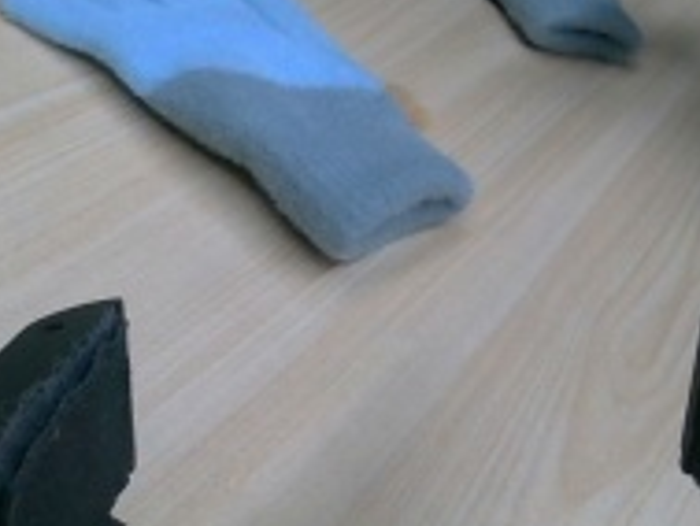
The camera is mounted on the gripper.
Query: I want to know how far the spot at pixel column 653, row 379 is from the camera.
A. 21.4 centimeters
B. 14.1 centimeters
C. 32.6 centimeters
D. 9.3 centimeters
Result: A
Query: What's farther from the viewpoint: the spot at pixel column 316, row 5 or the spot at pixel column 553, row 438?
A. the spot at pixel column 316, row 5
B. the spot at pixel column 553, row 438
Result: A
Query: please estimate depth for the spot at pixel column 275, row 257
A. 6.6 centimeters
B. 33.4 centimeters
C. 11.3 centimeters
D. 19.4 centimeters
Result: D
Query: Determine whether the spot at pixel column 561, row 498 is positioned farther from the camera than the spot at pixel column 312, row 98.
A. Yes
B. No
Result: B
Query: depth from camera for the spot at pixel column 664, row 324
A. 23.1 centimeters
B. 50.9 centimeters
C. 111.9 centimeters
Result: A
